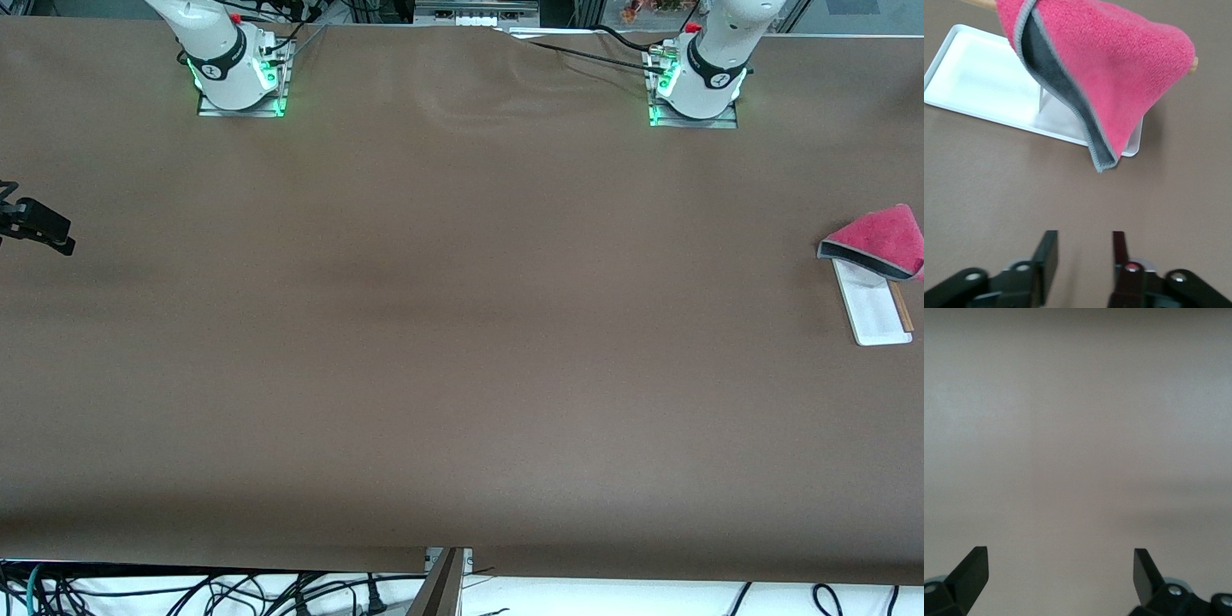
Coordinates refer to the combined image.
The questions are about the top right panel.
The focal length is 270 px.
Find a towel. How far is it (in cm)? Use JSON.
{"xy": [1113, 52], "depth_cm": 19.6}
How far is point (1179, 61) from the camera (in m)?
0.201
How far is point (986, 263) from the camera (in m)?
0.235
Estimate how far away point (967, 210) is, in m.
0.248
